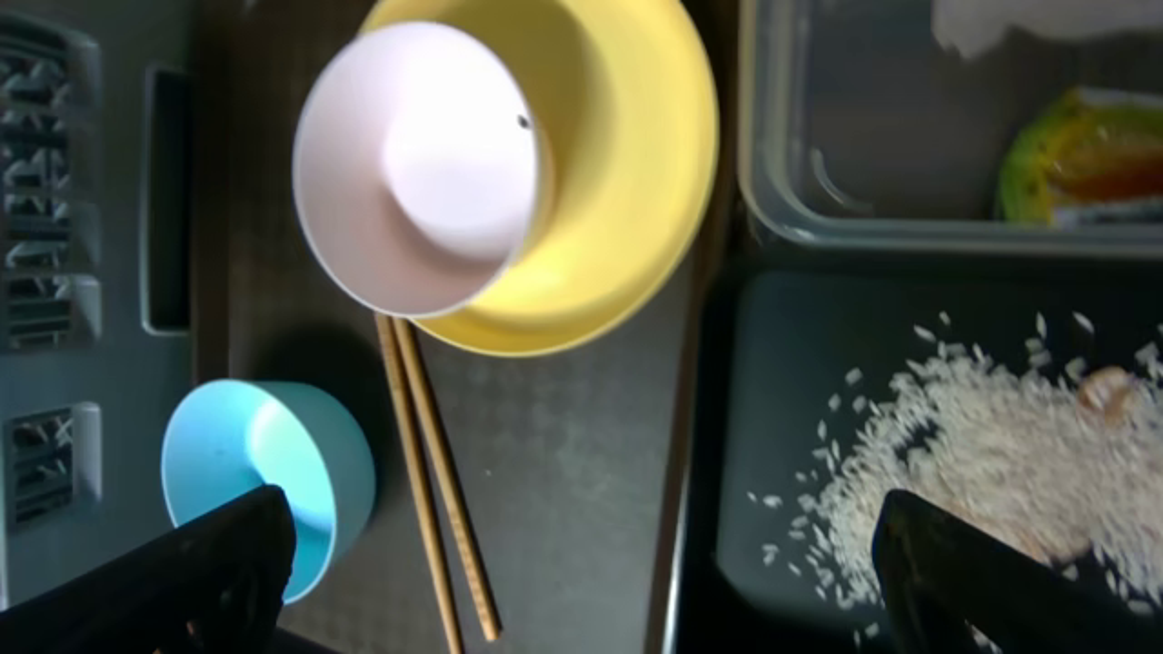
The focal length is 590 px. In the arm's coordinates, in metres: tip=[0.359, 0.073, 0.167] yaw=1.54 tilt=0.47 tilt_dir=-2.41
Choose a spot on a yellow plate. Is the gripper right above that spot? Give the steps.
Yellow plate: pixel (604, 57)
Where the gripper would land: (706, 374)
Gap right in the picture ≈ -0.048 m
Gap up in the picture ≈ 0.136 m
Picture right, in the arm's axes = (cos(yaw), sin(yaw)) = (cos(1.54), sin(1.54)) = (0.031, 1.000)
Picture up, in the arm's axes = (-sin(yaw), cos(yaw)) = (-1.000, 0.031)
Move = gap right * picture right + gap up * picture up = -0.048 * (0.031, 1.000) + 0.136 * (-1.000, 0.031) = (-0.137, -0.044) m
New position = tip + move = (0.359, 0.073) + (-0.137, -0.044) = (0.222, 0.029) m
Length of the move = sqrt((-0.137)^2 + (-0.044)^2) = 0.144 m
Lined up (within 0.02 m)? 0.144 >= 0.02, so no
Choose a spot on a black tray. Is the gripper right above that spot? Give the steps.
Black tray: pixel (813, 315)
Where the gripper would land: (706, 374)
Gap right in the picture ≈ 0.041 m
Gap up in the picture ≈ 0.025 m
Picture right, in the arm's axes = (cos(yaw), sin(yaw)) = (cos(1.54), sin(1.54)) = (0.031, 1.000)
Picture up, in the arm's axes = (-sin(yaw), cos(yaw)) = (-1.000, 0.031)
Move = gap right * picture right + gap up * picture up = 0.041 * (0.031, 1.000) + 0.025 * (-1.000, 0.031) = (-0.024, 0.042) m
New position = tip + move = (0.359, 0.073) + (-0.024, 0.042) = (0.335, 0.115) m
Length of the move = sqrt((-0.024)^2 + 0.042^2) = 0.048 m
Lined up (within 0.02 m)? 0.048 >= 0.02, so no
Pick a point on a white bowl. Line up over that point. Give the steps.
White bowl: pixel (422, 173)
Where the gripper would land: (706, 374)
Gap right in the picture ≈ -0.142 m
Gap up in the picture ≈ 0.090 m
Picture right, in the arm's axes = (cos(yaw), sin(yaw)) = (cos(1.54), sin(1.54)) = (0.031, 1.000)
Picture up, in the arm's axes = (-sin(yaw), cos(yaw)) = (-1.000, 0.031)
Move = gap right * picture right + gap up * picture up = -0.142 * (0.031, 1.000) + 0.090 * (-1.000, 0.031) = (-0.094, -0.139) m
New position = tip + move = (0.359, 0.073) + (-0.094, -0.139) = (0.265, -0.066) m
Length of the move = sqrt((-0.094)^2 + (-0.139)^2) = 0.168 m
Lined up before the move (within 0.02 m)? 0.168 >= 0.02, so no
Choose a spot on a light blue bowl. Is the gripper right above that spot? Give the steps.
Light blue bowl: pixel (257, 433)
Where the gripper would land: (706, 374)
Gap right in the picture ≈ -0.264 m
Gap up in the picture ≈ -0.056 m
Picture right, in the arm's axes = (cos(yaw), sin(yaw)) = (cos(1.54), sin(1.54)) = (0.031, 1.000)
Picture up, in the arm's axes = (-sin(yaw), cos(yaw)) = (-1.000, 0.031)
Move = gap right * picture right + gap up * picture up = -0.264 * (0.031, 1.000) + (-0.056) * (-1.000, 0.031) = (0.048, -0.266) m
New position = tip + move = (0.359, 0.073) + (0.048, -0.266) = (0.407, -0.193) m
Length of the move = sqrt(0.048^2 + (-0.266)^2) = 0.270 m
Lined up (within 0.02 m)? 0.270 >= 0.02, so no
